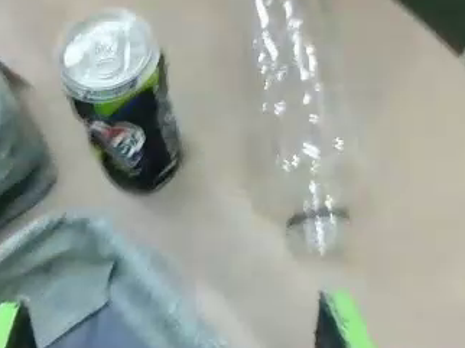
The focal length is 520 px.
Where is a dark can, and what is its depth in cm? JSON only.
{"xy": [111, 59], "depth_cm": 27.0}
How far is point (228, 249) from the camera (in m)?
0.351
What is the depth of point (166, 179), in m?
0.373
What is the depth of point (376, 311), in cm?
32.2
